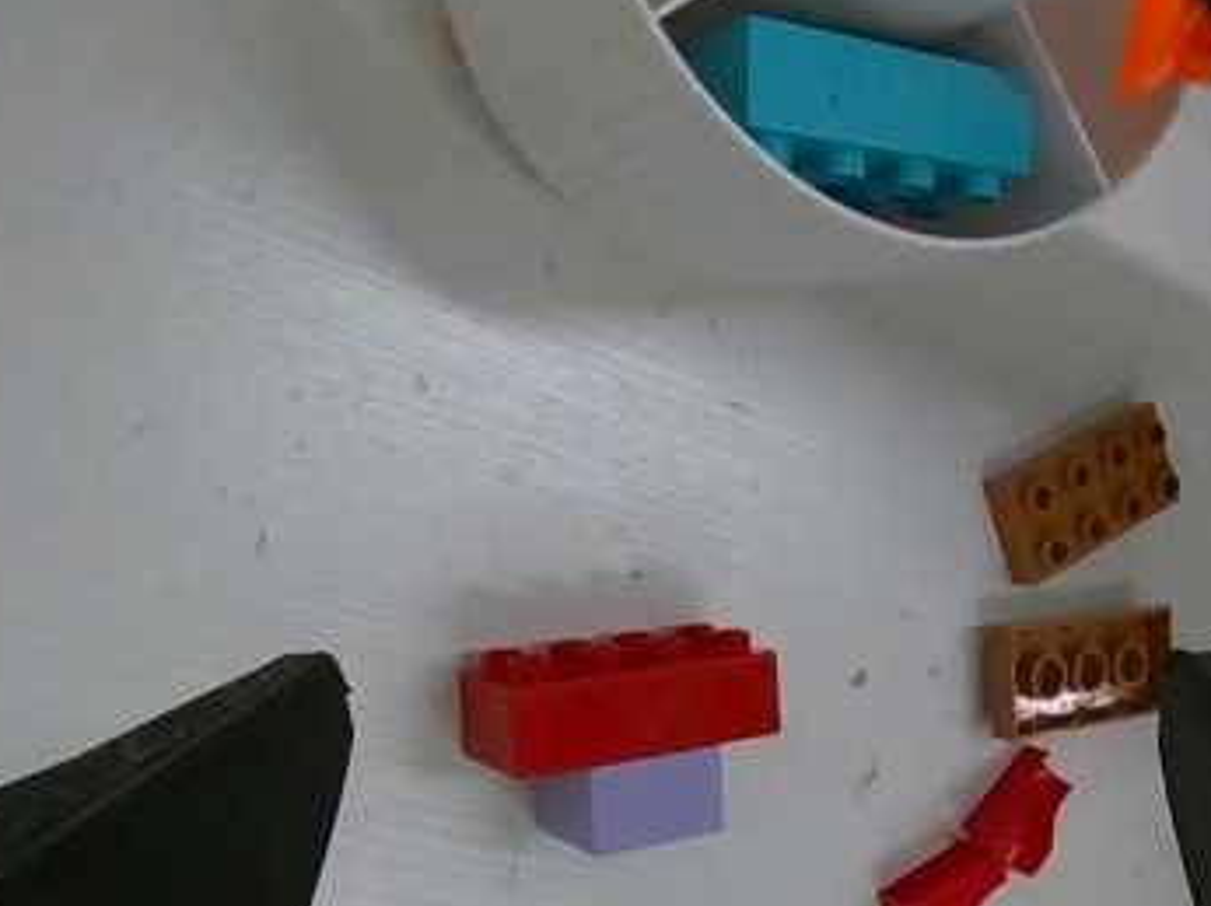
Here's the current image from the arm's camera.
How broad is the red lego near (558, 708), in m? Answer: about 0.026m
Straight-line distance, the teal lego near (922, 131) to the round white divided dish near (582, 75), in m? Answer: about 0.062m
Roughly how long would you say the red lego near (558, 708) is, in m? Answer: about 0.069m
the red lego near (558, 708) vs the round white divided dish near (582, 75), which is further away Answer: the red lego
